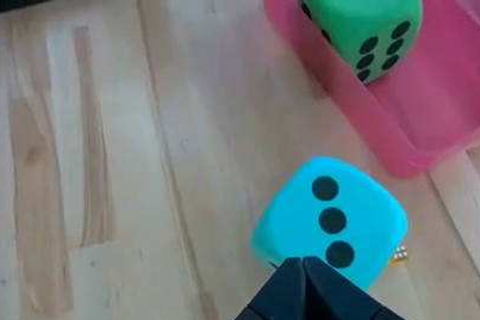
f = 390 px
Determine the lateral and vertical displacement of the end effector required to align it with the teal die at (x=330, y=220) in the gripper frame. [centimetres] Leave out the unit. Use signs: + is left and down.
-2.6, 3.4

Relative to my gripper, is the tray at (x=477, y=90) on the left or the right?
right

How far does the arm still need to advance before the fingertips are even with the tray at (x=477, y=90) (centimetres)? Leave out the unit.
27.6

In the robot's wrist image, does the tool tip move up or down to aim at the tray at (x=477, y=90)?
up

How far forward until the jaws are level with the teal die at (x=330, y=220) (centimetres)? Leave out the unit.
12.8

